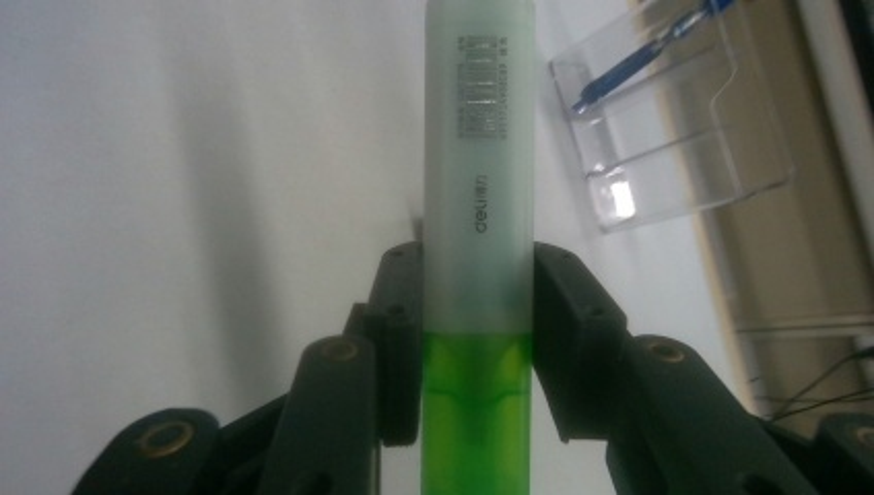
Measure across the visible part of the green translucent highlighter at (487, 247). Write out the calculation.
True span ≈ 2.0 cm
Edge pixels: (424, 247), (531, 247)
Apparent span = 531 - 424 = 107 px
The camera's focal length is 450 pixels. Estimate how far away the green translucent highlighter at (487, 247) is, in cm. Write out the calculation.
Depth = focal length · true span / apparent span = 450 · 2.0 / 107 = 8.4 cm
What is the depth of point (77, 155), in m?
0.126
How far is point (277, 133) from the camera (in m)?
0.168
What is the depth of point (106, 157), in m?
0.130
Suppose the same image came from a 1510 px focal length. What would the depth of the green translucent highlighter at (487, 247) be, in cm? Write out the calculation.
Depth = focal length · true span / apparent span = 1510 · 2.0 / 107 = 28.2 cm
